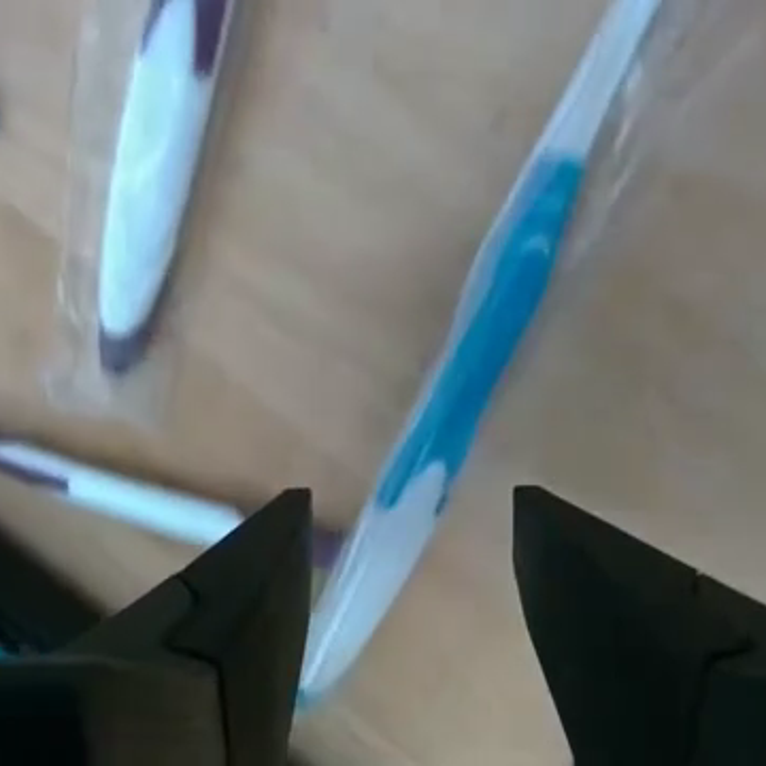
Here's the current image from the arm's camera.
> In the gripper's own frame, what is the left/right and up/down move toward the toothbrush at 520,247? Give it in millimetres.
16 millimetres right / 40 millimetres up
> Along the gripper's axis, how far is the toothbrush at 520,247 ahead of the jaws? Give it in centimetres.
0.7 centimetres
